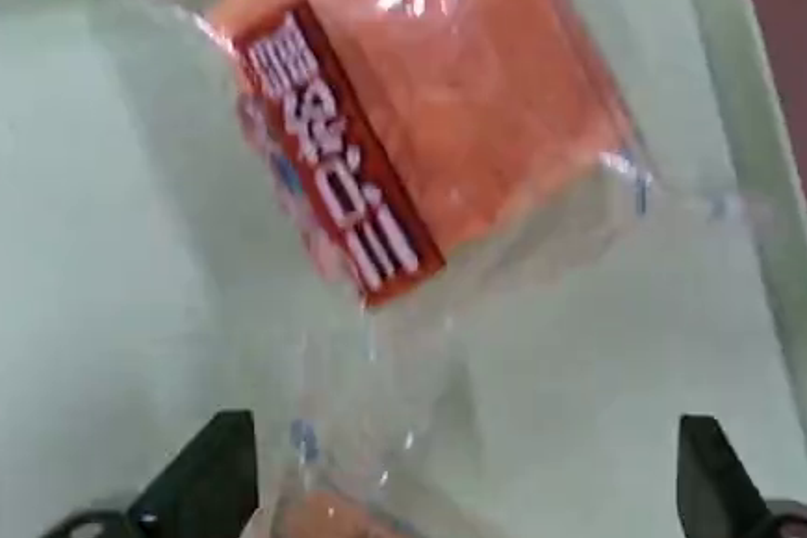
how much up/down does the arm need to go, in the end effector's frame, to face the smooth matt mint-green plastic tray near (132, 294) straight on
I need it in cm.
=> 2.1 up
How much farther forward along the gripper's axis is the smooth matt mint-green plastic tray near (132, 294) than the fingertips in cm? Just the number.
=> 2.7
How much do the fingers need to go left or right to get in line with the smooth matt mint-green plastic tray near (132, 294) in cm?
=> 8.8 to the left
